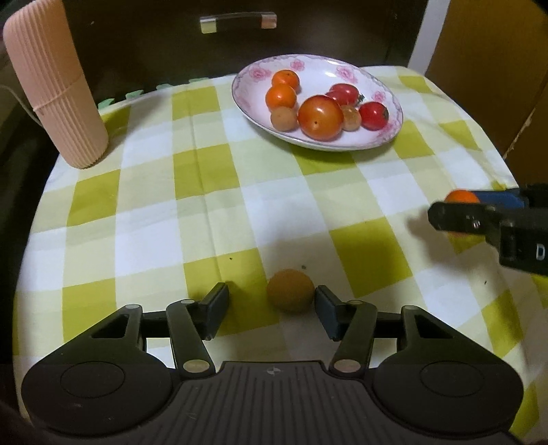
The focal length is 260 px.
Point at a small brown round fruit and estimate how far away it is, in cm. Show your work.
Pixel: (282, 118)
Opposite edges: (270, 119), (297, 119)
Apparent size = 297 - 270 = 27 px
Real size ≈ 2.5 cm
Distance from the camera = focal length · real size / apparent size = 260 · 2.5 / 27 = 24.1 cm
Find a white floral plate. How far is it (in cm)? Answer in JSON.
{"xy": [318, 73], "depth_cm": 28.8}
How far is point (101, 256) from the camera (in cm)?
17.3
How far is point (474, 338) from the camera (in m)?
0.157
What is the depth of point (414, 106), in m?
0.290
